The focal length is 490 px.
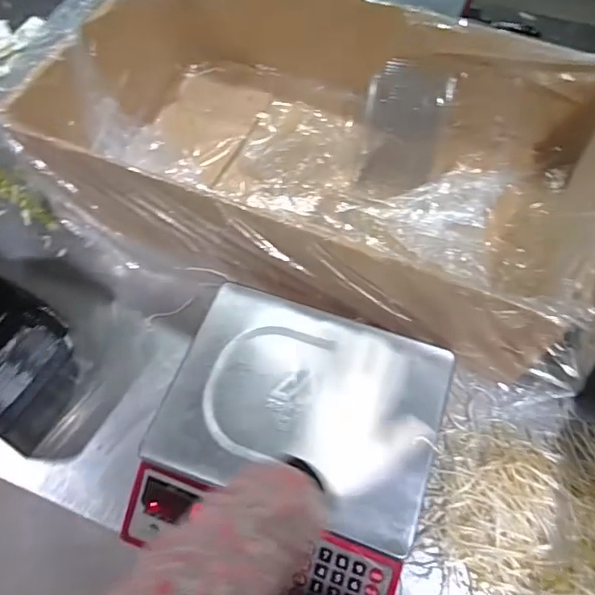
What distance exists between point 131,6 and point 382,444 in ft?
2.402

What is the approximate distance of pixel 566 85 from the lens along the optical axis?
675mm

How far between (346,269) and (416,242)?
0.235 m

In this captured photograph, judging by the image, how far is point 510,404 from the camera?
24.30 inches

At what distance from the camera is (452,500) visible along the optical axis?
0.575 meters

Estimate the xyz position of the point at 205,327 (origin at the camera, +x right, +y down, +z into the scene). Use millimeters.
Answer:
(-108, 35, 598)

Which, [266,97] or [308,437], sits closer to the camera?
[308,437]

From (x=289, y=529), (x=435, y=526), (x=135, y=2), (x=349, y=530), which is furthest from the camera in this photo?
(x=135, y=2)

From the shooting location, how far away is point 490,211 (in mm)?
713

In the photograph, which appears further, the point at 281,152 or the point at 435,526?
the point at 281,152

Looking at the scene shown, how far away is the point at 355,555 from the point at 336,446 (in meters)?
0.109

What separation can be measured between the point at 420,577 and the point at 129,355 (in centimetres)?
45.7

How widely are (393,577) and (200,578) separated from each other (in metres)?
0.220

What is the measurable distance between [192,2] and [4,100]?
38.7 centimetres

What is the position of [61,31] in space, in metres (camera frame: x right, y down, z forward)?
(-0.329, -0.373, 0.690)

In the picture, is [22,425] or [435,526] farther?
[22,425]

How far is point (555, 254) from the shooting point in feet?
1.982

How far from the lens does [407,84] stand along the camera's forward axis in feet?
2.429

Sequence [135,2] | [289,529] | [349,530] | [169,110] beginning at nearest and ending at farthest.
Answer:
1. [289,529]
2. [349,530]
3. [135,2]
4. [169,110]

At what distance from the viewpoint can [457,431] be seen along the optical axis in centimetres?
61.8

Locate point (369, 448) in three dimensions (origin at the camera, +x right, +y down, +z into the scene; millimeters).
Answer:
(74, 153, 504)

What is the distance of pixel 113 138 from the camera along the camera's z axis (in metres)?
0.818

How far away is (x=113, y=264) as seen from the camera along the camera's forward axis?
0.787 meters
